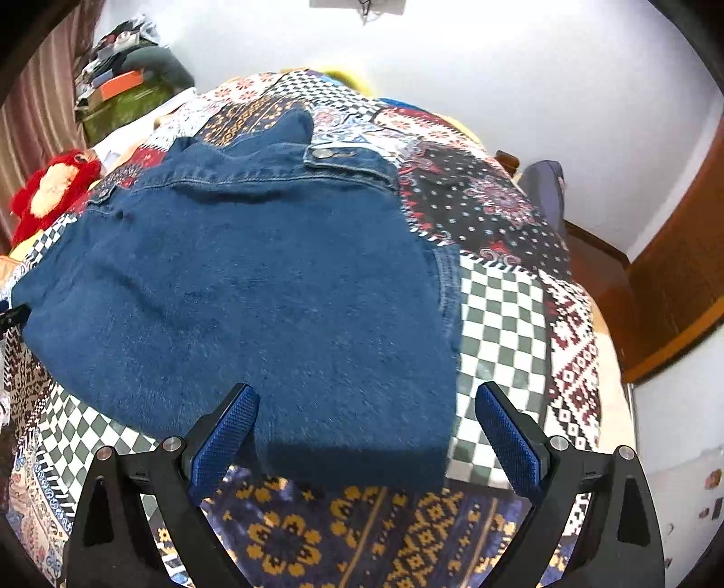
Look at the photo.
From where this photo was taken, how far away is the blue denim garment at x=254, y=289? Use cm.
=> 16.7 cm
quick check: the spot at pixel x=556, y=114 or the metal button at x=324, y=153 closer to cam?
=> the metal button at x=324, y=153
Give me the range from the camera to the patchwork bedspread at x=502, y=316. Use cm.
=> 21.1 cm
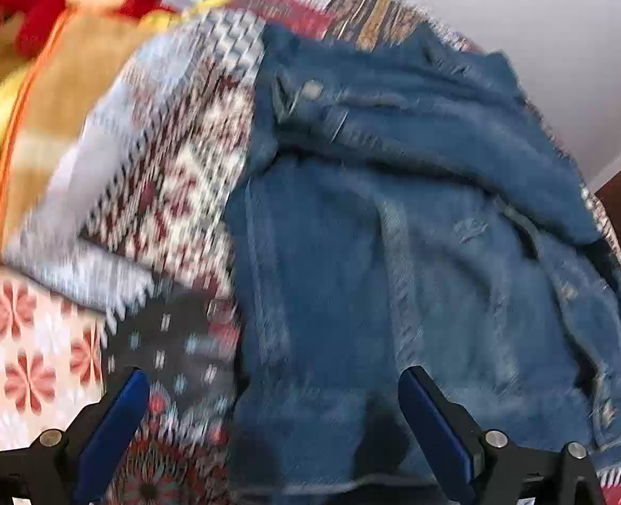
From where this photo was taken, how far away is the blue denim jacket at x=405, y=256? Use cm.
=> 17.8 cm
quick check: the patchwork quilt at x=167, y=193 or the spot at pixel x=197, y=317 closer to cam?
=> the spot at pixel x=197, y=317
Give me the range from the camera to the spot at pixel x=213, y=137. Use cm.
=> 26.1 cm
